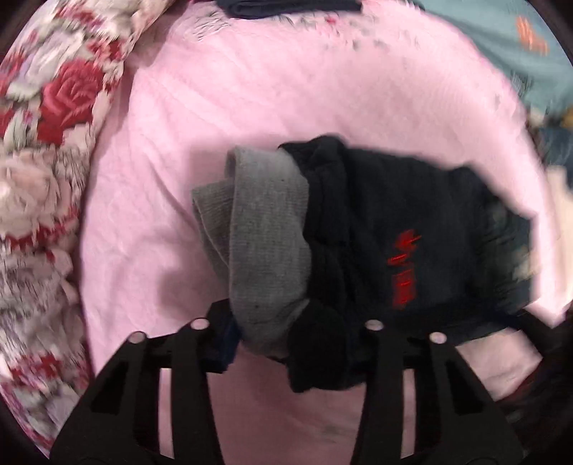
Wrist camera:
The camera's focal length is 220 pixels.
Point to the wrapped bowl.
I don't see a wrapped bowl.

How far does the pink sheet at pixel column 222, row 107 lie from the point of view of this shot in meters? Use a full sentence.
The pink sheet at pixel column 222, row 107 is at a depth of 0.156 m.

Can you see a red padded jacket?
No

